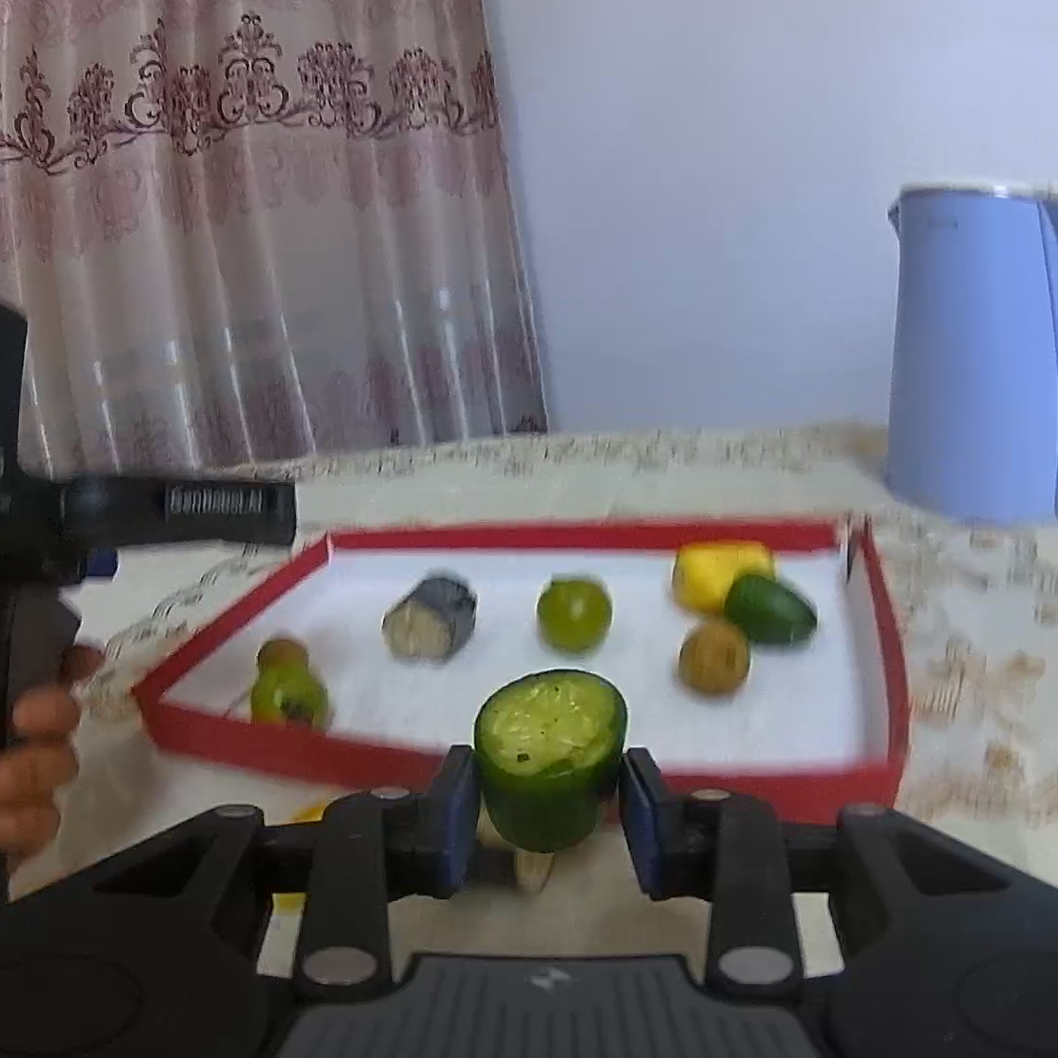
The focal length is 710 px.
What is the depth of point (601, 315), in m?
1.299
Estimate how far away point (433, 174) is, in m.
1.168
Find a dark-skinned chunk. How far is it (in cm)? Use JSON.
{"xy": [432, 620], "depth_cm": 31.6}
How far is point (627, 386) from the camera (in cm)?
133.1
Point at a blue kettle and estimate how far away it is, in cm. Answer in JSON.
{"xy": [999, 358], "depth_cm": 36.6}
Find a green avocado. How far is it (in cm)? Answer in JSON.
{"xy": [770, 610], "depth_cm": 29.1}
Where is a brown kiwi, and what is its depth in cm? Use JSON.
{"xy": [713, 658], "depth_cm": 27.2}
